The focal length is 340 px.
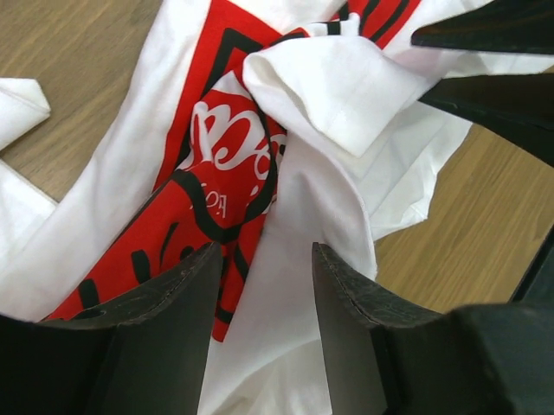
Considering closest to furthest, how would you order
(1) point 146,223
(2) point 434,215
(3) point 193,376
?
(3) point 193,376, (1) point 146,223, (2) point 434,215

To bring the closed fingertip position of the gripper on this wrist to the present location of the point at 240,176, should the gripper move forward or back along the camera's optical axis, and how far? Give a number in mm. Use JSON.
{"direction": "forward", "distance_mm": 29}

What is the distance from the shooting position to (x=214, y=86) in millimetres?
170

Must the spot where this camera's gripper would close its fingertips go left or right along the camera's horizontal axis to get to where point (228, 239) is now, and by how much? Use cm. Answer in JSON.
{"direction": "left", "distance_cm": 2.1}

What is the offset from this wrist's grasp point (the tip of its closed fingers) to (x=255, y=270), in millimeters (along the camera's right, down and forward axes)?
(-7, 15, 31)

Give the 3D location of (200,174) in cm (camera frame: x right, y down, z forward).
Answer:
(-3.6, -1.8, 15.6)

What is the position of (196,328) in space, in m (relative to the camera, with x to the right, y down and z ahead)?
(-0.026, 0.037, 0.106)

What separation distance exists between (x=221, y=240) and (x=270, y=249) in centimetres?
2.7

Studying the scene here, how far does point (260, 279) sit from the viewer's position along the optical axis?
18.0 centimetres

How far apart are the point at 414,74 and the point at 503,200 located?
0.210m

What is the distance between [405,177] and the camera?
0.828 ft

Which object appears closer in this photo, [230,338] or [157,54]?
[157,54]

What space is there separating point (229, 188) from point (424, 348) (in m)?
0.145

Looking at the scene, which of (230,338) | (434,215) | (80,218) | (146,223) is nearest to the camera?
(146,223)

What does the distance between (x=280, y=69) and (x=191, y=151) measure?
6.1 centimetres

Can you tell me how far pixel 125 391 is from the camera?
0.063m

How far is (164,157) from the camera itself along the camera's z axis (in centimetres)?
17.0

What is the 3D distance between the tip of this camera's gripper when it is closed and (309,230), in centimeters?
2.6

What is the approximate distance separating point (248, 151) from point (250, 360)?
4.41 inches

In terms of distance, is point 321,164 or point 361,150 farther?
point 361,150

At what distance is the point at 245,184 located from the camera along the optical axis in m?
0.179

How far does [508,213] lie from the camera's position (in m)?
0.326

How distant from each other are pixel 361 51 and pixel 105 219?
0.154 metres

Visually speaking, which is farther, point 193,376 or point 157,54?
point 157,54

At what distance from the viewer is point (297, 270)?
0.173m

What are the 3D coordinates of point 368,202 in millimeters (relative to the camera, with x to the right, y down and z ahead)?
(55, -6, 212)

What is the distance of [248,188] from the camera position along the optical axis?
0.179 meters
